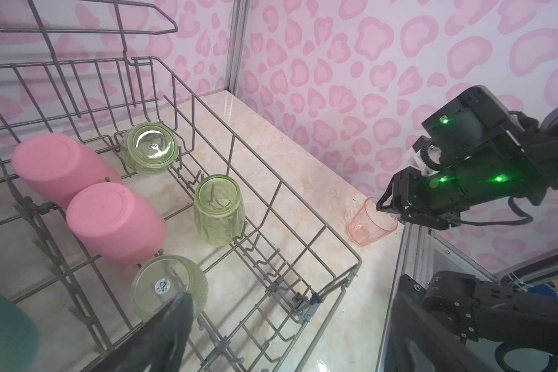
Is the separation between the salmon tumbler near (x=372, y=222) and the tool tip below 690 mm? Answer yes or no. Yes.
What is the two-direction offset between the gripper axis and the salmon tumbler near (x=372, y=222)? Right by 180 mm; down by 173 mm.
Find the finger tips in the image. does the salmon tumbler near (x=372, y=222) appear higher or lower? Higher.
